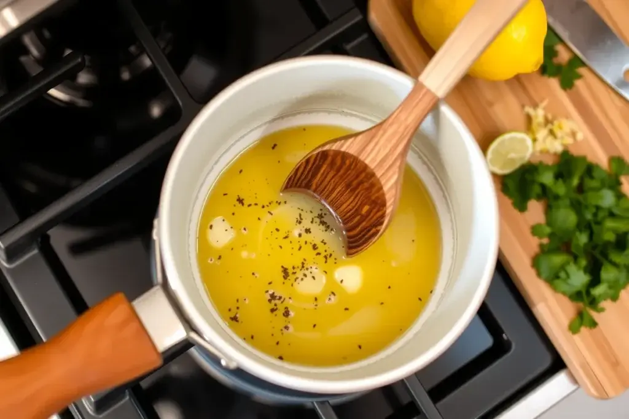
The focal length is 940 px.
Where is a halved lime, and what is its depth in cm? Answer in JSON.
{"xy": [508, 153], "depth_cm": 64.3}
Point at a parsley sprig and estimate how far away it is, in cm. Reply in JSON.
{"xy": [558, 69], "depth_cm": 66.4}
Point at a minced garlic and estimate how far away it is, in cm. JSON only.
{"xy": [551, 130], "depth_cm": 66.0}
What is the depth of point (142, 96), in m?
0.632
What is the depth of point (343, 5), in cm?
61.8
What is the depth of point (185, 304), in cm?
50.8
